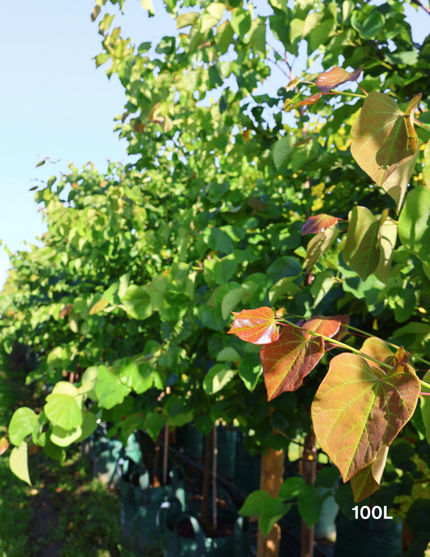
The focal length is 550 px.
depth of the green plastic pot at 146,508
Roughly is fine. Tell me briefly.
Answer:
Looks like 3054 mm.
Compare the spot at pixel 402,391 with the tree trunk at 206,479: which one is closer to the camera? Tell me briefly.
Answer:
The spot at pixel 402,391 is closer.
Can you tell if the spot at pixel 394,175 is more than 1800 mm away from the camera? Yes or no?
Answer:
no
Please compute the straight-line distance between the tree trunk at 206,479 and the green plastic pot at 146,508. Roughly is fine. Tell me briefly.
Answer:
My estimate is 455 mm.
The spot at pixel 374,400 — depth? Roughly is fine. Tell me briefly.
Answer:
Close to 1038 mm.
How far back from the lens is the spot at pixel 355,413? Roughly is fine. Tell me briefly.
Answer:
About 1033 mm from the camera.
